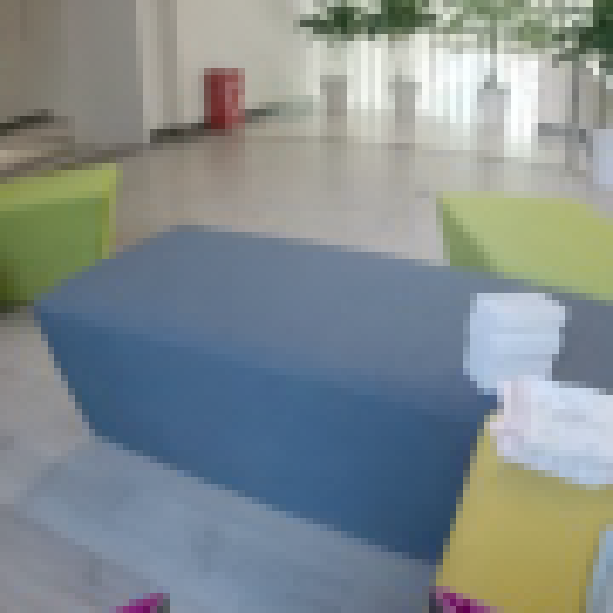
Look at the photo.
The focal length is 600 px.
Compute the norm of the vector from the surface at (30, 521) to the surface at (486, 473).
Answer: 0.895 m.
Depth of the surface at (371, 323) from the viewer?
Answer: 0.948 m.
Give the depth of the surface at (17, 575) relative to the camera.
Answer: 0.892 m.
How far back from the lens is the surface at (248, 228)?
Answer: 2.798 m.
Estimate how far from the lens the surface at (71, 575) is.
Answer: 0.907 m.
